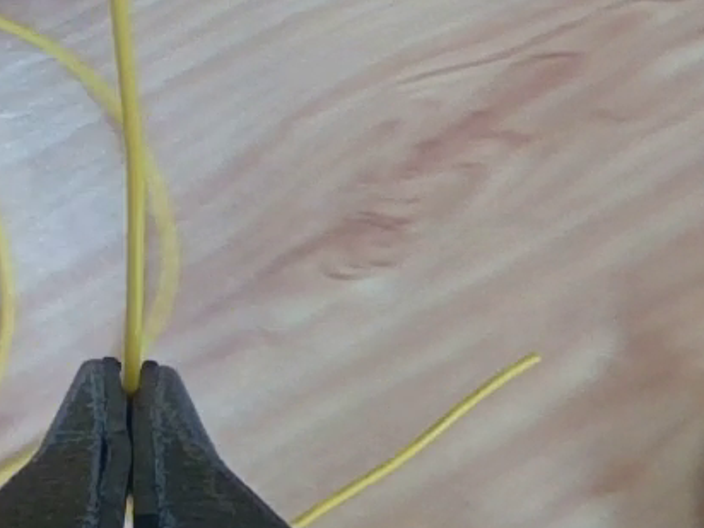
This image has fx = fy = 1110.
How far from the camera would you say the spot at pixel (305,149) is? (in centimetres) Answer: 24
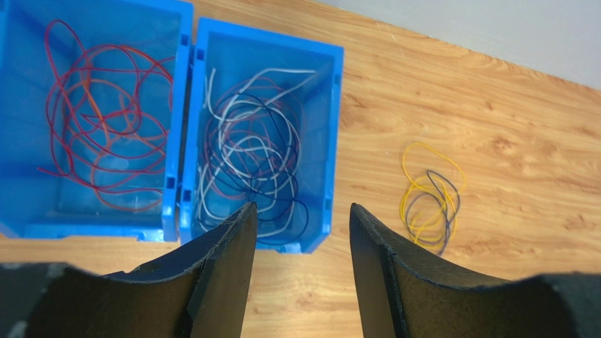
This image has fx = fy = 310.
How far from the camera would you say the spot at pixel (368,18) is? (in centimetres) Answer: 47
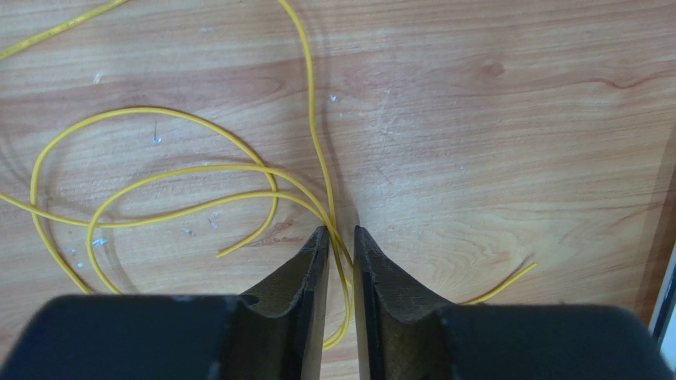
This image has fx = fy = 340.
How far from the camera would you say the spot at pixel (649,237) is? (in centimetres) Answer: 18
